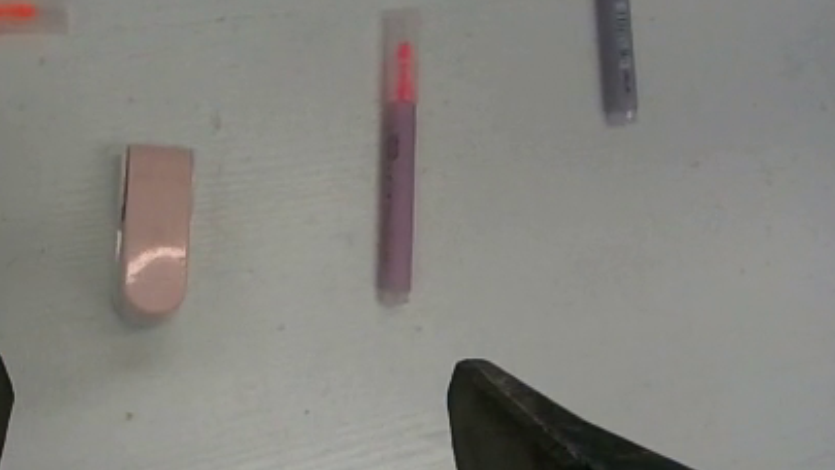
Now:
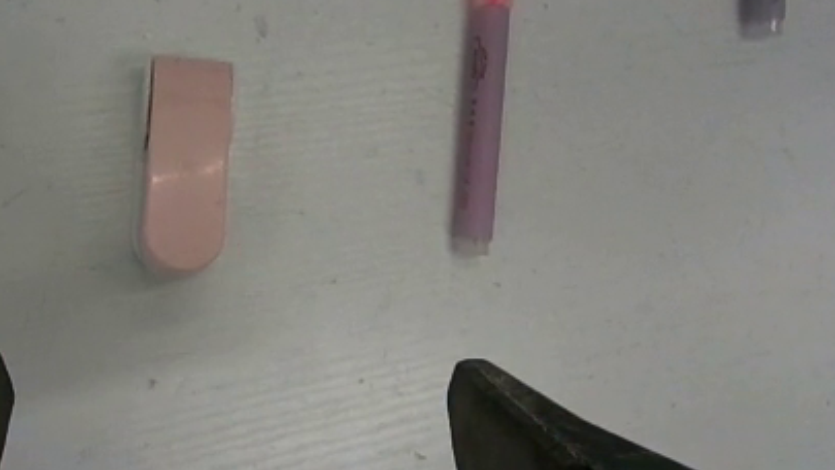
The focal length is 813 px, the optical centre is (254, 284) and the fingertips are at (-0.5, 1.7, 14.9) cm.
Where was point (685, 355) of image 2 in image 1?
[582, 387]
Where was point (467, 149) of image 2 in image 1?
[387, 218]
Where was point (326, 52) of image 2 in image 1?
[269, 141]
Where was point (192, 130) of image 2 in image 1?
[161, 203]
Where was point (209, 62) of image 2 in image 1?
[174, 149]
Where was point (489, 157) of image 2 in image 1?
[406, 224]
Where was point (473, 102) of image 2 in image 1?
[389, 179]
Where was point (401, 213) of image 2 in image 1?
[335, 270]
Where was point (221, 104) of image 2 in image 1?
[184, 182]
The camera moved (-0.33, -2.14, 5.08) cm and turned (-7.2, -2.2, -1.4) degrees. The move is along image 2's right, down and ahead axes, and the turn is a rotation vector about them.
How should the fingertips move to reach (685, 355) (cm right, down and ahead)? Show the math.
Match in image 1: (582, 387)
Lens distortion: small
Corrected for the turn = (582, 387) rotated by (7.2, 2.2, 1.4) degrees = (614, 294)
Disparity in x = 614 - 685 = -71 px
Pixels from centre = 614 - 254 = 360 px
Depth = (focal length * move right - pixels from centre * move ahead) / disparity = (813 * (-0.33) - 360 * 5.08) / (-71) = (-268.29 - 1828.8) / (-71) = -2097.09 / (-71) = 29.5 cm
Right of the camera: about 15.8 cm
Down from the camera: about 2.6 cm
Offset = (right, down, depth) - fingertips = (15.8, 2.6, 29.5) - (-0.5, 1.7, 14.9) = (16.3, 0.9, 14.6) cm
Between the fingers? no
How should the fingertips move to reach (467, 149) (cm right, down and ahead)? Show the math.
Match in image 1: (387, 218)
Lens distortion: small
Corrected for the turn = (387, 218) rotated by (7.2, 2.2, 1.4) degrees = (425, 116)
Disparity in x = 425 - 467 = -42 px
Pixels from centre = 425 - 254 = 171 px
Depth = (focal length * move right - pixels from centre * move ahead) / disparity = (813 * (-0.33) - 171 * 5.08) / (-42) = (-268.29 - 868.68) / (-42) = -1136.97 / (-42) = 27.1 cm
Right of the camera = (x - centre x) * depth / focal length = (467 - 254) * 27.1 / 813 = 7.1 cm
Down from the camera = (y - centre y) * depth / focal length = (149 - 284) * 27.1 / 813 = -4.5 cm
Offset = (right, down, depth) - fingertips = (7.1, -4.5, 27.1) - (-0.5, 1.7, 14.9) = (7.6, -6.2, 12.2) cm
Between the fingers? no
